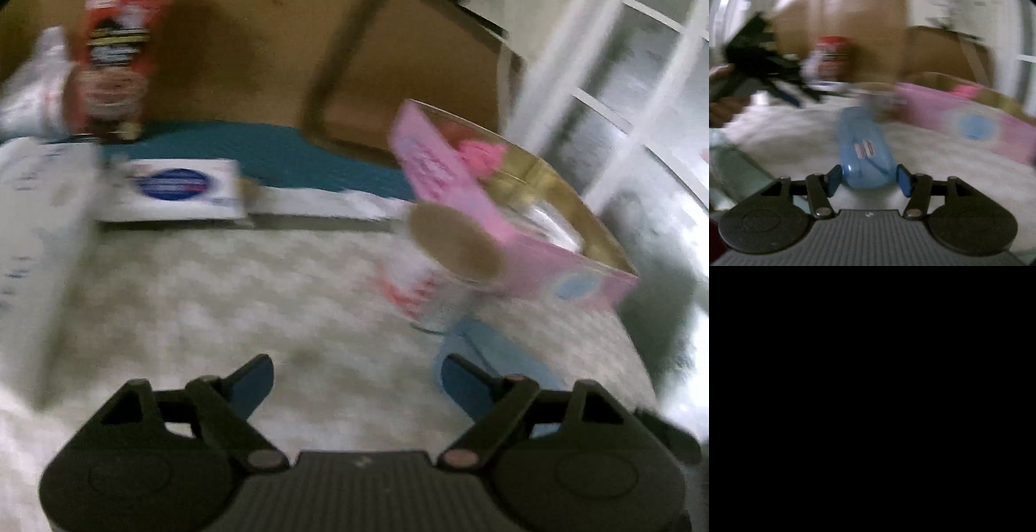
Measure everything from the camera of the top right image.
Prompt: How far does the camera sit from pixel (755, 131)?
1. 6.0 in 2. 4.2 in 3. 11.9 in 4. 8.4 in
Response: 4. 8.4 in

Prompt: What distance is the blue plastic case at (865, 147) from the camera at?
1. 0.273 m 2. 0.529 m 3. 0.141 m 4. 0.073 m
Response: 3. 0.141 m

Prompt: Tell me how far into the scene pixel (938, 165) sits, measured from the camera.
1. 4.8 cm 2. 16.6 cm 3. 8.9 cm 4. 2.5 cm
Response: 2. 16.6 cm

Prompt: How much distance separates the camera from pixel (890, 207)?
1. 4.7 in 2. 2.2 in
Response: 1. 4.7 in

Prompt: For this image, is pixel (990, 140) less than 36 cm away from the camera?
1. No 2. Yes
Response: 2. Yes

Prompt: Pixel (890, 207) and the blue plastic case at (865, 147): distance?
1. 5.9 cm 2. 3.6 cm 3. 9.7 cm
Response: 1. 5.9 cm

